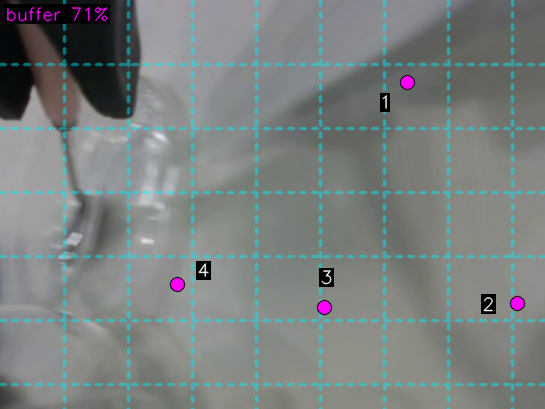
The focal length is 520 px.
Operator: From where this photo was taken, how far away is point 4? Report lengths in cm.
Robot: 15.7 cm
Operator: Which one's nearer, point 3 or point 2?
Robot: Point 2
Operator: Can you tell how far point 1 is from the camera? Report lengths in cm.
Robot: 10.5 cm
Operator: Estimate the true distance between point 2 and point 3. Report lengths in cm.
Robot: 4.0 cm
